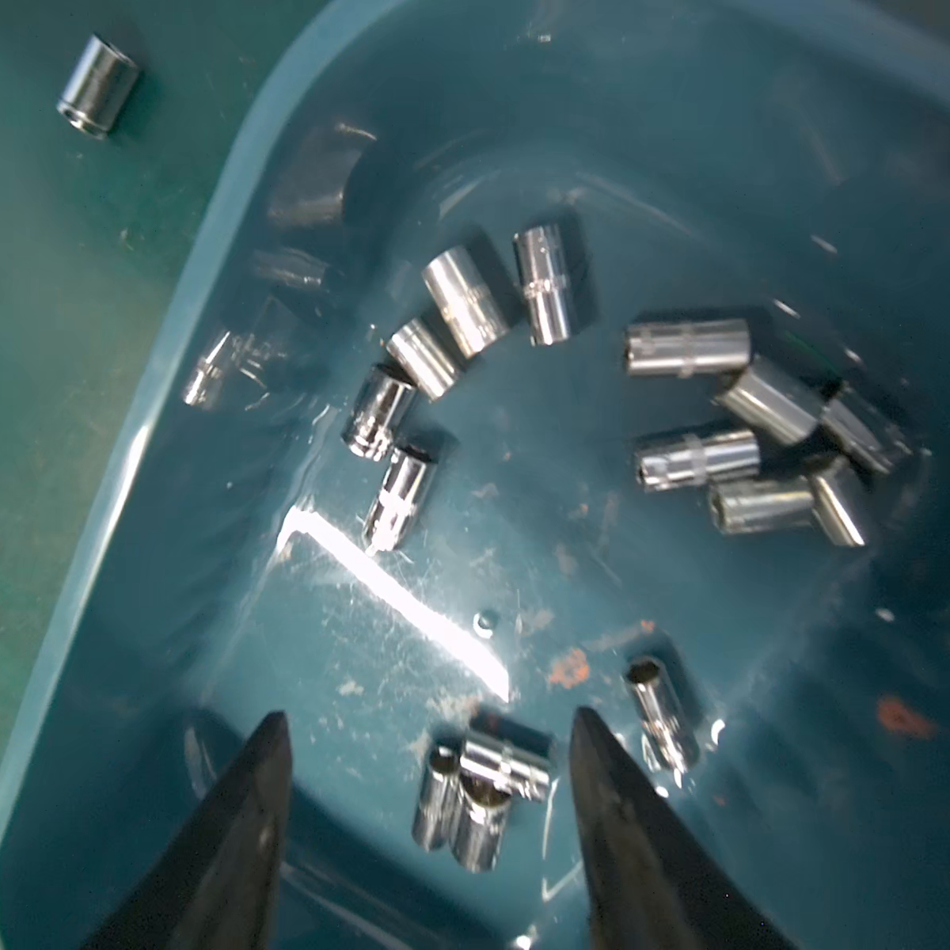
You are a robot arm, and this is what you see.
To bring the jaws onto the chrome socket at column 701, row 460 vertically in the wrist view, the gripper should travel 3.0 cm up.
Relative to the jaws, the side-to-side position of the chrome socket at column 701, row 460 is 6.8 cm to the right.
Along the tool axis, the chrome socket at column 701, row 460 sits beyond the tool tip by 5.3 cm.
